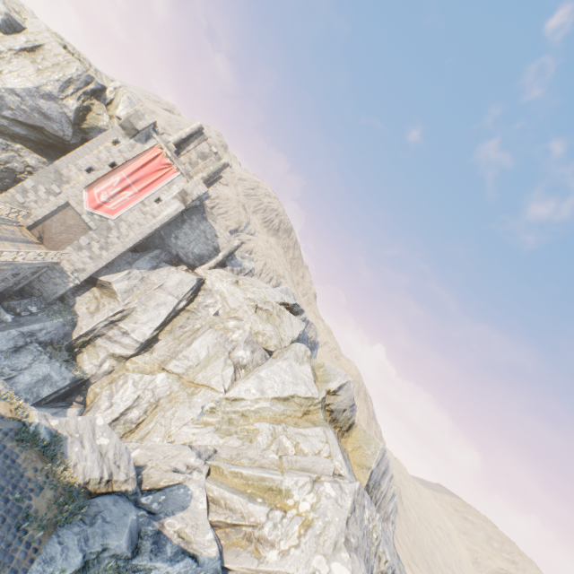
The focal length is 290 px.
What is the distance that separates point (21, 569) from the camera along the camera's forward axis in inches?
294

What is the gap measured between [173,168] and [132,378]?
64.6ft

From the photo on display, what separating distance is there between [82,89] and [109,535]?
112 ft

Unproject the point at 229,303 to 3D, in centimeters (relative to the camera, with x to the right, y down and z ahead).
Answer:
(-615, 176, 3050)

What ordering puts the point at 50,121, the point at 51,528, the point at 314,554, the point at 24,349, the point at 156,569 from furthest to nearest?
the point at 50,121 → the point at 24,349 → the point at 314,554 → the point at 156,569 → the point at 51,528

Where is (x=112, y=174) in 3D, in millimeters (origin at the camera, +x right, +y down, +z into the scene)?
(-16041, -10350, 26391)

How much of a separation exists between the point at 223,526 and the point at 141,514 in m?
3.80

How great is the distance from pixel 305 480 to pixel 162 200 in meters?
26.4

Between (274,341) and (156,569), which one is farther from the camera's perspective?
(274,341)

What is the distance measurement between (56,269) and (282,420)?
23767 mm

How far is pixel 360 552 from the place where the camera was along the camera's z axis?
13.8 metres

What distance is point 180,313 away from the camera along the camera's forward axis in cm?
2883

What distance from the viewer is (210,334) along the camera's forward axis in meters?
25.6

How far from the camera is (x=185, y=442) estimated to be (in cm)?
1827

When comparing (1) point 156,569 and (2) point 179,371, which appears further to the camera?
(2) point 179,371

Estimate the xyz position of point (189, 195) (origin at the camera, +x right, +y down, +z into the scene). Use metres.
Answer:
(-9.67, -9.04, 28.52)

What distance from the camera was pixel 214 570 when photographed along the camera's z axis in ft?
33.8

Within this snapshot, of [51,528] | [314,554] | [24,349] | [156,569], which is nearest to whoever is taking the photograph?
[51,528]

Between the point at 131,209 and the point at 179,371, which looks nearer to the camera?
the point at 179,371

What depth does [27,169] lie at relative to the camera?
998 inches

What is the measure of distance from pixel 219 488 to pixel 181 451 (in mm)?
3511

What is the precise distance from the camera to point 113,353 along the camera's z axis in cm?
2456

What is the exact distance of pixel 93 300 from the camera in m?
26.8
